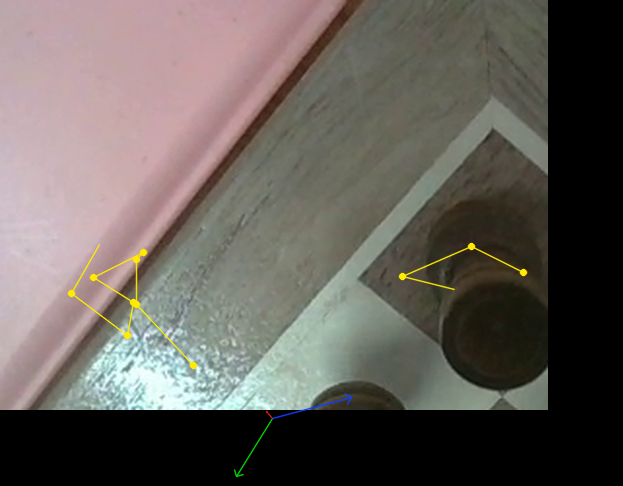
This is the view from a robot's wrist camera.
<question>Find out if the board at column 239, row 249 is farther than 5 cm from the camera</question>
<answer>yes</answer>
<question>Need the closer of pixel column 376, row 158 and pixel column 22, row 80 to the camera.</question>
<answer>pixel column 376, row 158</answer>
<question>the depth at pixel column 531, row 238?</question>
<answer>10.6 cm</answer>
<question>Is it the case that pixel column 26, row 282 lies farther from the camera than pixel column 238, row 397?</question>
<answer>yes</answer>
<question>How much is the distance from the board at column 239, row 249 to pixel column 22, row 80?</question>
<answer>5.4 cm</answer>
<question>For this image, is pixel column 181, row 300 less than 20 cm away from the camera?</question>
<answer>yes</answer>
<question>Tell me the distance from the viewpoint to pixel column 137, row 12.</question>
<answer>13.5 cm</answer>
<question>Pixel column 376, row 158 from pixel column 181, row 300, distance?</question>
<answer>3.9 cm</answer>
